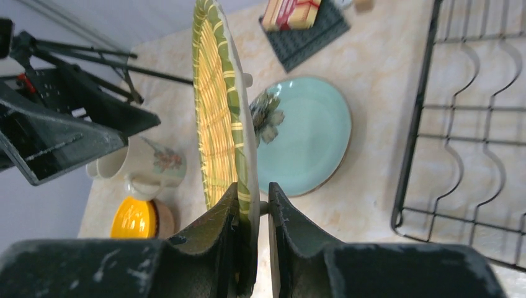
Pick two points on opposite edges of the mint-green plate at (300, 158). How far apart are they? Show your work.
Physical size ≈ 18.6 cm
Edges: (295, 195), (314, 78)
Apparent size = √((314 - 295)² + (195 - 78)²) = 119 px
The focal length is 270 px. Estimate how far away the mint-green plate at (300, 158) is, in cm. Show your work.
Distance = focal length × physical size / apparent size = 270 × 18.6 / 119 = 42.2 cm
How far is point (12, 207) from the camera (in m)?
0.63
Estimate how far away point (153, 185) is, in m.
0.50
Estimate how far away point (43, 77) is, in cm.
27.5
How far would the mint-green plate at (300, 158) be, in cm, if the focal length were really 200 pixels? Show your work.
Distance = focal length × physical size / apparent size = 200 × 18.6 / 119 = 31.3 cm
